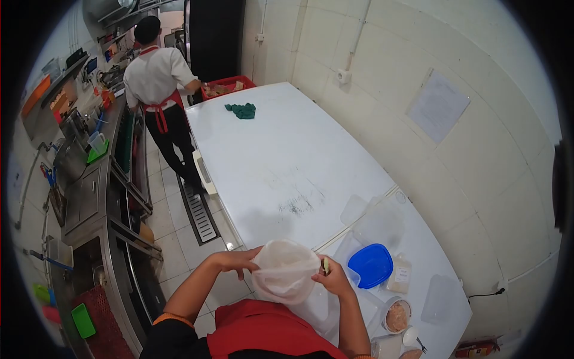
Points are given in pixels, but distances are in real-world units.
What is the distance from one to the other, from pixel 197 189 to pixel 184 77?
3.783 feet

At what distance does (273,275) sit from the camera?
16.96 inches

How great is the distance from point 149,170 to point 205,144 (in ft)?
5.13

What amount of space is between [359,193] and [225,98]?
101.4 centimetres

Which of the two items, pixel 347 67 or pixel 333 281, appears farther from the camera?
pixel 347 67

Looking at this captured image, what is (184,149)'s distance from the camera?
4.756 ft

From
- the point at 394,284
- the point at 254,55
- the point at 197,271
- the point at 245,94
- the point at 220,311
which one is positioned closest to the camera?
the point at 197,271

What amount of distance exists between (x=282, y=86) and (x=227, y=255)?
1.32 meters

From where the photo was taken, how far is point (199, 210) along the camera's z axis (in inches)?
63.96

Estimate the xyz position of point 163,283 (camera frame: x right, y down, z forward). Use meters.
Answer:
(-1.202, 0.939, 1.292)

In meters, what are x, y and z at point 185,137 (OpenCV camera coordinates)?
(-0.889, -0.431, 1.386)

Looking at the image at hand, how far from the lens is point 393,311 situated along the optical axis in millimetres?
478

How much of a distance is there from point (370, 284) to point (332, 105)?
1.10m

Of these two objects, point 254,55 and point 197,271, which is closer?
point 197,271

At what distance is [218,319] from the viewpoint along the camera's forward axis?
411mm

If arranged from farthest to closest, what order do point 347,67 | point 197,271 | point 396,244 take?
point 347,67 → point 396,244 → point 197,271

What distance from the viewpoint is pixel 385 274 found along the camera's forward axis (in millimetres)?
586

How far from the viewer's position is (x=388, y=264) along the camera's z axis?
583 millimetres

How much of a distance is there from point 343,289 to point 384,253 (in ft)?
0.89

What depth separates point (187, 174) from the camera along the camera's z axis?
1694mm

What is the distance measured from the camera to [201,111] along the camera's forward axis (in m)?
1.00

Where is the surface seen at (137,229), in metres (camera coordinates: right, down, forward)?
(-1.194, 0.337, 1.075)
